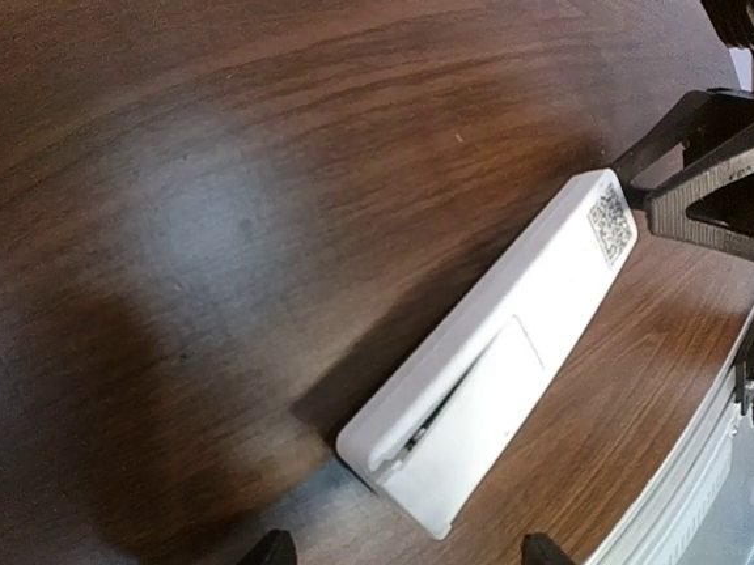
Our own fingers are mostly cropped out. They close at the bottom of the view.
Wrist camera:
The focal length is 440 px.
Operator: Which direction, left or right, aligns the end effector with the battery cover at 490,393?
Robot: right
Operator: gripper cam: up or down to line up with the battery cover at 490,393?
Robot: up
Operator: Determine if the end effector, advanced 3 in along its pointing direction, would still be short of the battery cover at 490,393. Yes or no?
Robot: no
